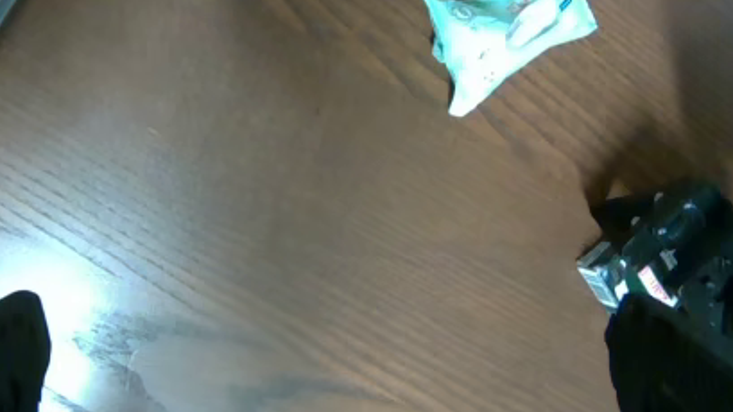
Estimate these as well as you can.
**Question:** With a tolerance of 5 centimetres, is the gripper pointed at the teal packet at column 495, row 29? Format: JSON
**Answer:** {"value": false}

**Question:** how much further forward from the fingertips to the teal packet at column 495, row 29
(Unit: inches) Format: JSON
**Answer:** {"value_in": 10.6}

